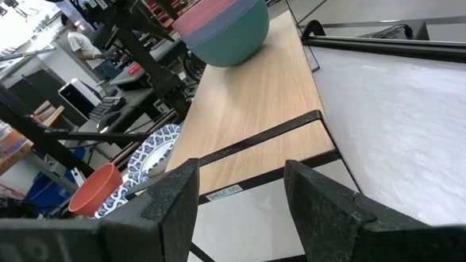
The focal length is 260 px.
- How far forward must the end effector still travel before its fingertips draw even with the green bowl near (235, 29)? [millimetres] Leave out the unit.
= 370
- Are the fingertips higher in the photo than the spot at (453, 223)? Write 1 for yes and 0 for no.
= 1
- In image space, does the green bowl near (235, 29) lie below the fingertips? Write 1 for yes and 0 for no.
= 0
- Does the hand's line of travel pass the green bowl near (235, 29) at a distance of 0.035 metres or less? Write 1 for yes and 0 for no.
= 0
